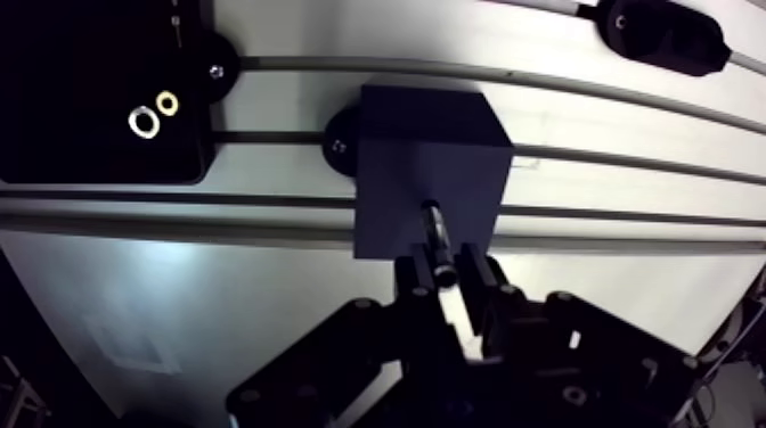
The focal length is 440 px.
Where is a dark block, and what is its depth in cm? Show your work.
Position in the image: (434, 142)
Opposite edges: (358, 171), (505, 179)
Apparent size = √((505 − 358)² + (179 − 171)²) = 147 px
Physical size ≈ 7.2 cm
Distance from the camera = focal length × physical size / apparent size = 440 × 7.2 / 147 = 21.6 cm
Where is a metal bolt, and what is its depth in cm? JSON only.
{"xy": [217, 68], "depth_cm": 23.0}
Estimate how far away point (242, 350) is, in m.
0.40
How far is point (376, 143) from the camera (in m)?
0.20
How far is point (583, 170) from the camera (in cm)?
28.5
